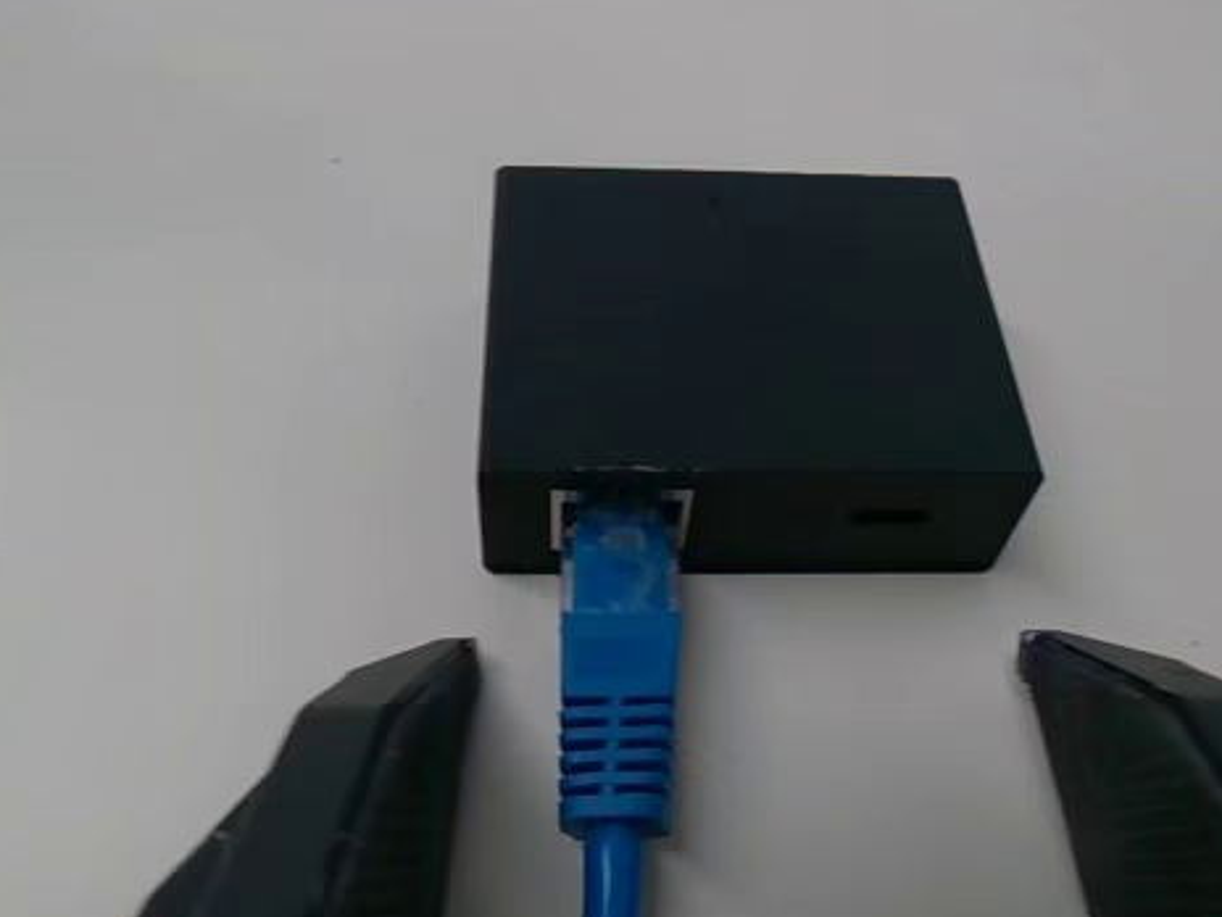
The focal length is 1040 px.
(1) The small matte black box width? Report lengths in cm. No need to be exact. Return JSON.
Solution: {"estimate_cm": 6}
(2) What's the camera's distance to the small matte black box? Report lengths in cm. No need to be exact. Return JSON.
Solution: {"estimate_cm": 11}
